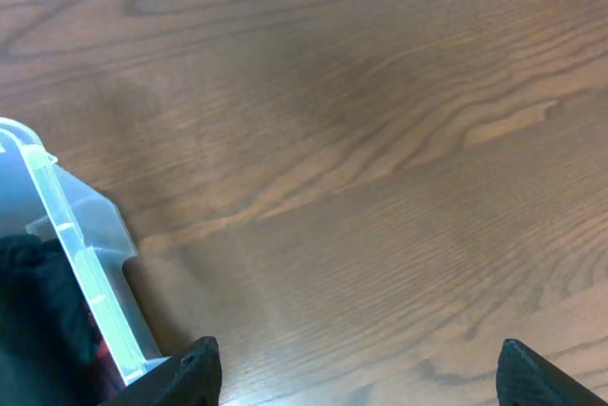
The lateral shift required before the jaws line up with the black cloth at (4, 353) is 22.4 centimeters left.
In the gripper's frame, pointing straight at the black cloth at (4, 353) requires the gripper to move down.
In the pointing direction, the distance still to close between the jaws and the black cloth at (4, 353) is 12.1 centimeters.
